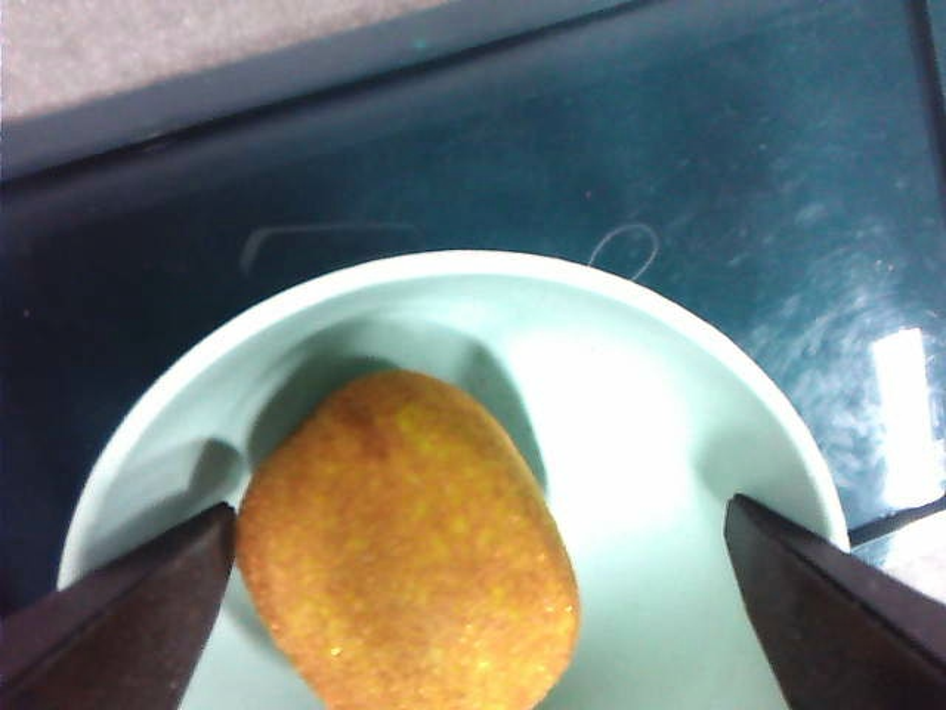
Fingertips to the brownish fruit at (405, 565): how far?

~19 millimeters

